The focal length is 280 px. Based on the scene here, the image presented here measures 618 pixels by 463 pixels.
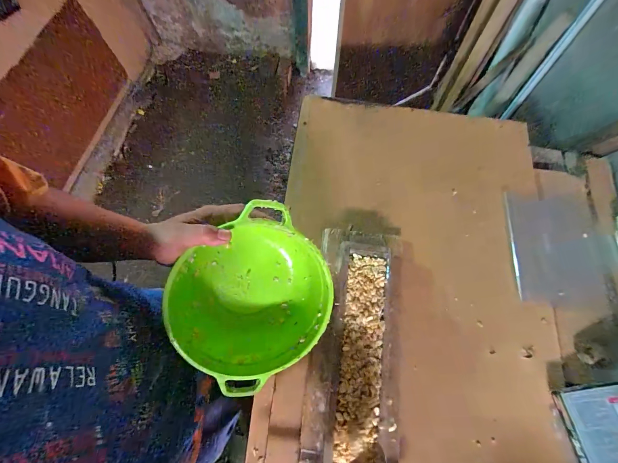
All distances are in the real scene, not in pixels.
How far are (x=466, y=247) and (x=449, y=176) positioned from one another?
0.501 feet

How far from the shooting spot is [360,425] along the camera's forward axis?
0.41m

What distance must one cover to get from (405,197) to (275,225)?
0.36 metres

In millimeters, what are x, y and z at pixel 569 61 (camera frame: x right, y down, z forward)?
(781, -511, 846)

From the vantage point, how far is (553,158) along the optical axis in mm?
676

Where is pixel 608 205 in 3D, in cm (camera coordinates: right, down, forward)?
(65.9, -5.6, 62.0)

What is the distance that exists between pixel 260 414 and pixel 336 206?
15.81 inches

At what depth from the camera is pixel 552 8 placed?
0.91 metres

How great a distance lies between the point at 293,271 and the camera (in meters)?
0.45

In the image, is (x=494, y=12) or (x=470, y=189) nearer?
(x=470, y=189)

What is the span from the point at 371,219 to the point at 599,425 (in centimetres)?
48.7

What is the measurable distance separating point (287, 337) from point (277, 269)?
10.5cm

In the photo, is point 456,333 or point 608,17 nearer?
point 456,333

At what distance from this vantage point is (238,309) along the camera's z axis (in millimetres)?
449

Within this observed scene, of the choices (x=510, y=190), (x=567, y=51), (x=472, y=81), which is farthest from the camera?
(x=472, y=81)

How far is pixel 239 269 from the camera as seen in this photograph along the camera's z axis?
43.6cm

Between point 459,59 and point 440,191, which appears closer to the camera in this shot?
point 440,191

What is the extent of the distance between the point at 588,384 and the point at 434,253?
31.8cm

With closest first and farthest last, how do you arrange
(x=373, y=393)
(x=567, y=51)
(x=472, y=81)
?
(x=373, y=393), (x=567, y=51), (x=472, y=81)

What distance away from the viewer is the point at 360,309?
457mm

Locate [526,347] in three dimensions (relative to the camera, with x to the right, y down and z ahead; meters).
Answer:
(0.391, 0.208, 0.508)

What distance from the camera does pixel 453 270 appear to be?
1.847 feet

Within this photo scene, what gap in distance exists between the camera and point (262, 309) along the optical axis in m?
0.46
